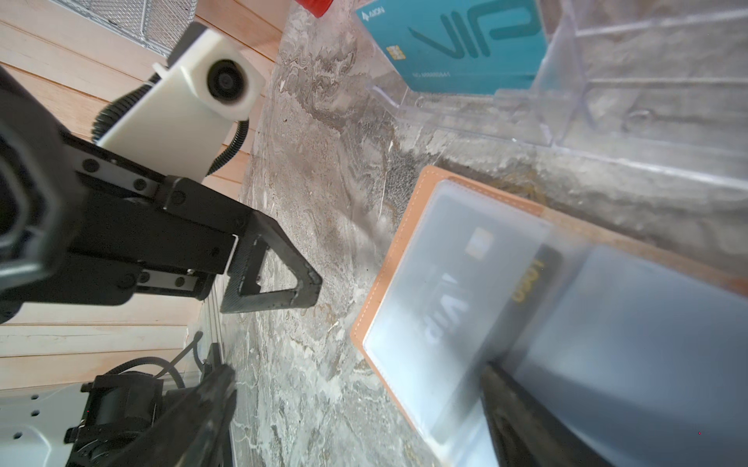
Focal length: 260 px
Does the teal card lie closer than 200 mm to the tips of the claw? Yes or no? Yes.
